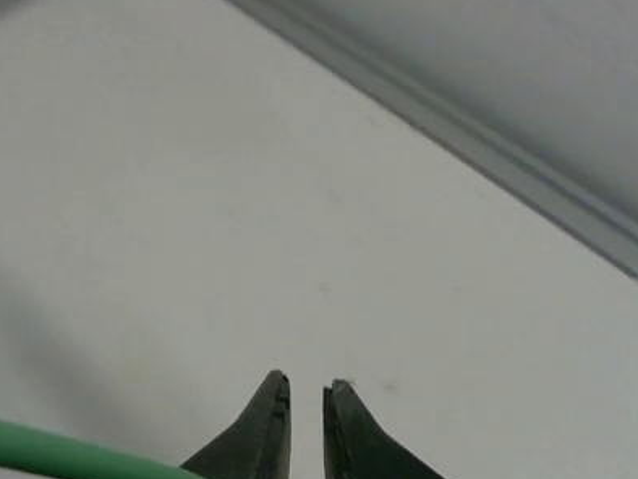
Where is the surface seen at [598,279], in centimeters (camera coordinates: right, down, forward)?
(19.4, 2.8, 44.2)

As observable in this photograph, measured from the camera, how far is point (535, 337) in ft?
1.375

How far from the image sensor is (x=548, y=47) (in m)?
0.489

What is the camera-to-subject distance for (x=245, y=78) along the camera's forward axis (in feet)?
1.910

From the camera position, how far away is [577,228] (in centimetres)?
48.4

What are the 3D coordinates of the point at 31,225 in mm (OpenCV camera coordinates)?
(-224, -10, 494)

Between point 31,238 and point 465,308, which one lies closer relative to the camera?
point 465,308

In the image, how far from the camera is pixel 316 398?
1.313 ft

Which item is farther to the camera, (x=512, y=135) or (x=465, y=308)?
(x=512, y=135)

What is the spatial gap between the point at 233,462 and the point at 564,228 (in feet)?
1.436

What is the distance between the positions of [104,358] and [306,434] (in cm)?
14.8

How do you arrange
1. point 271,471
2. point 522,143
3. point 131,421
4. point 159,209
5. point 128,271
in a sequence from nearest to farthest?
1. point 271,471
2. point 131,421
3. point 128,271
4. point 159,209
5. point 522,143

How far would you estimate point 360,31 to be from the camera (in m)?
0.635

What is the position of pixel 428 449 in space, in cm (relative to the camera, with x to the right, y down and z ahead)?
(6.6, 12.7, 37.8)

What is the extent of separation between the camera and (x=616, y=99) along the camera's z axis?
0.467 metres

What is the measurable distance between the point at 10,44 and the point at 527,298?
20.93 inches

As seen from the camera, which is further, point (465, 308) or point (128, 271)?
point (128, 271)

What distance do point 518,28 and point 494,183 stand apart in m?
0.118

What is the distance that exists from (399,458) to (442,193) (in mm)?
417

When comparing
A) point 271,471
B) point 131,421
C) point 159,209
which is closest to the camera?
point 271,471

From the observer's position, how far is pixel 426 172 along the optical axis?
20.00 inches

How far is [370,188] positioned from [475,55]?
0.501 ft

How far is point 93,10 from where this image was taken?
0.652 meters
